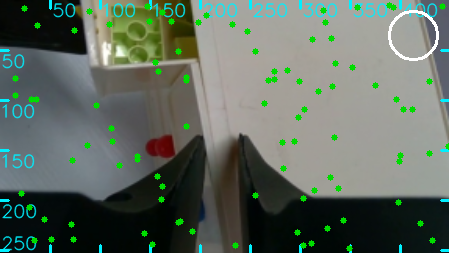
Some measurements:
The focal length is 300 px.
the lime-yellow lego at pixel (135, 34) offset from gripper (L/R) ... 5.2 cm left
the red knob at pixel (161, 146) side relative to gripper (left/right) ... Left
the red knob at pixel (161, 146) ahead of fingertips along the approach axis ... 4.7 cm
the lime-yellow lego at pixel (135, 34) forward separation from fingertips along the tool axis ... 6.2 cm
